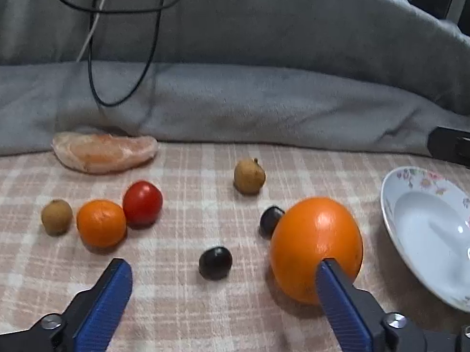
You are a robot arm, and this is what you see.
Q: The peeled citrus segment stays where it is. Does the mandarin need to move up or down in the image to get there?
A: up
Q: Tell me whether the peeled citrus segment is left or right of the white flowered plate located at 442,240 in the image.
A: left
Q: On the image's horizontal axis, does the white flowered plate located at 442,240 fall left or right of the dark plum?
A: right
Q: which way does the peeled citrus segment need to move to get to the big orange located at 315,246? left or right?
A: right
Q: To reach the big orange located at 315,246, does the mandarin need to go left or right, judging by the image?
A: right
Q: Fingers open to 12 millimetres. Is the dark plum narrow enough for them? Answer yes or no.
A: no
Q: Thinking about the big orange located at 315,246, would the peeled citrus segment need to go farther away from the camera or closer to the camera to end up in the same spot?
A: closer
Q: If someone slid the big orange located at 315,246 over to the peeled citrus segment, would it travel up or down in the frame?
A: up
